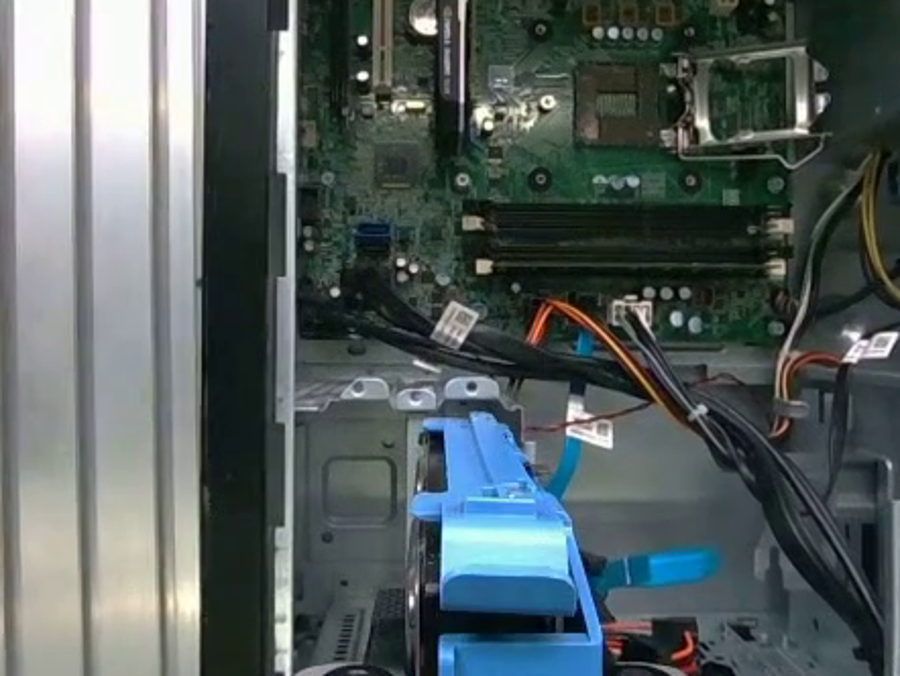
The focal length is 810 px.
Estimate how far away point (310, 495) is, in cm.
41.2
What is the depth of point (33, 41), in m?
0.417
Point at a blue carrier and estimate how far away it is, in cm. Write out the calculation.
Pixel: (497, 552)
Endpoints: (448, 613), (592, 599)
Apparent size = √((592 - 448)² + (613 - 599)²) = 145 px
True size ≈ 2.0 cm
Distance from the camera = focal length · true size / apparent size = 810 · 2.0 / 145 = 11.2 cm
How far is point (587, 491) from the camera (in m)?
0.420
